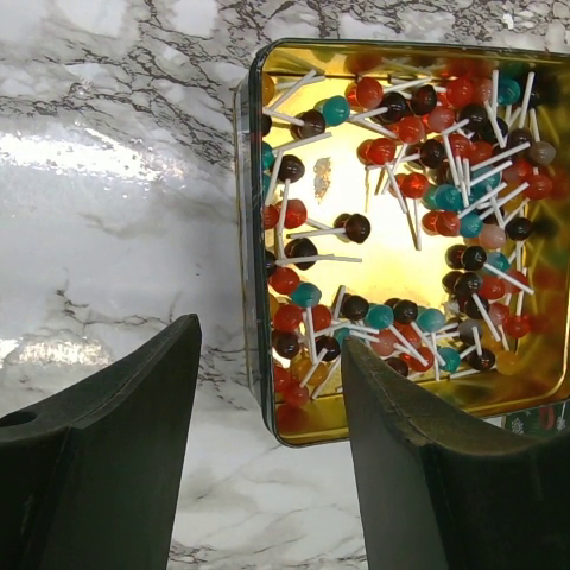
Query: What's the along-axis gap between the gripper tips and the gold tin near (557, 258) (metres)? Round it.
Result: About 0.09 m.
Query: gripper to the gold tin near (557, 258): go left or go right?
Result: Right.
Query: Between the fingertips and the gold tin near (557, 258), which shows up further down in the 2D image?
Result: The fingertips.
